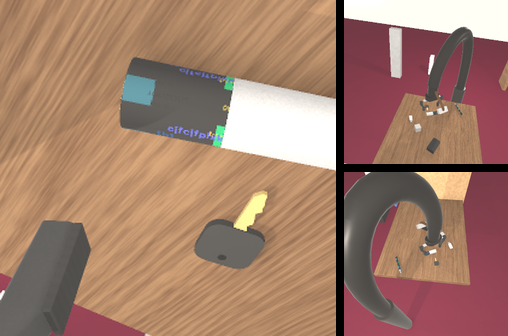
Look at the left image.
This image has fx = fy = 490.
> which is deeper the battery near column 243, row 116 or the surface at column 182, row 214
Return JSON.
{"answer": "surface at column 182, row 214"}
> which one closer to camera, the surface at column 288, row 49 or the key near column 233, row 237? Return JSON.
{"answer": "surface at column 288, row 49"}
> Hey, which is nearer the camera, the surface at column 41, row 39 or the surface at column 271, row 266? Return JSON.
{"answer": "surface at column 41, row 39"}
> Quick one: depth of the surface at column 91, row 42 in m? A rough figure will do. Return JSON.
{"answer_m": 0.15}
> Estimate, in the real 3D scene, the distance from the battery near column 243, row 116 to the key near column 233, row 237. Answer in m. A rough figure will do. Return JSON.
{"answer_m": 0.08}
